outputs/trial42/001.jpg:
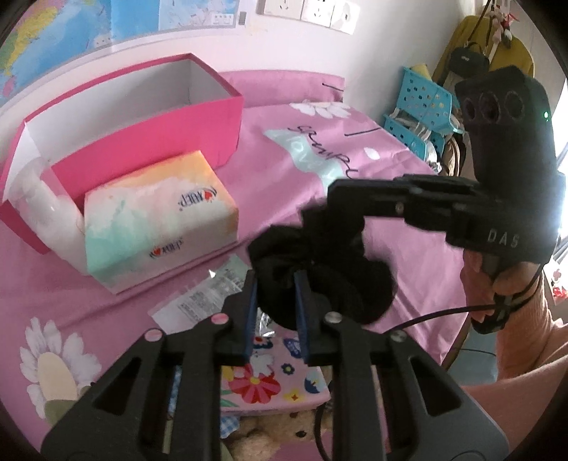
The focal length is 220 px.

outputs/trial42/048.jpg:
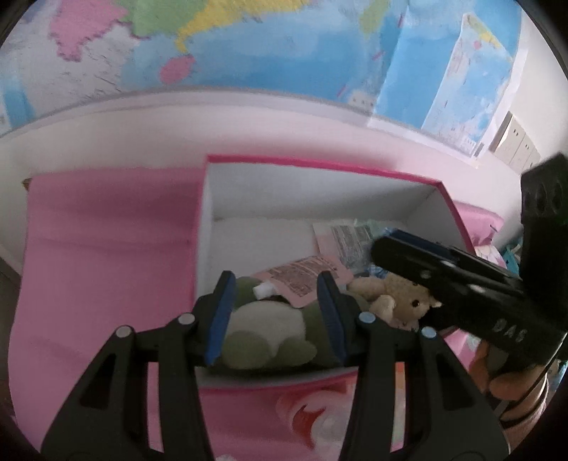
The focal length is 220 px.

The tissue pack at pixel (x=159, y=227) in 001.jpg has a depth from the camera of 5.4 in.
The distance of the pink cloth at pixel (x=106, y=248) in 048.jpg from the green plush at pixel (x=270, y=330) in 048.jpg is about 8.8 in.
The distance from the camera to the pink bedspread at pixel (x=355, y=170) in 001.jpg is 11.7 in.
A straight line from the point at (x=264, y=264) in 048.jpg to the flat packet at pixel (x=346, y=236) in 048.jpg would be 4.1 in long.
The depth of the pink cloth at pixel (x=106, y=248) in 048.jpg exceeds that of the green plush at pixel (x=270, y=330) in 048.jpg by 3.1 in.
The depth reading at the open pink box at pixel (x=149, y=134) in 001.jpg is 6.0 in.
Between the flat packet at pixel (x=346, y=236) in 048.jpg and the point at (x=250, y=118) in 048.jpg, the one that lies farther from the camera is the flat packet at pixel (x=346, y=236) in 048.jpg.
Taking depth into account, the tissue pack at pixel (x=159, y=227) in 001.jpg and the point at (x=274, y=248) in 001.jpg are 3.2 in apart.
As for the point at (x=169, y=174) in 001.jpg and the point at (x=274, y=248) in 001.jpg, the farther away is the point at (x=169, y=174) in 001.jpg.
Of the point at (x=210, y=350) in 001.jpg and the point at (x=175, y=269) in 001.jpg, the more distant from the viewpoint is the point at (x=175, y=269) in 001.jpg.
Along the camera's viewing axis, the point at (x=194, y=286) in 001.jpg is 6.7 in out.
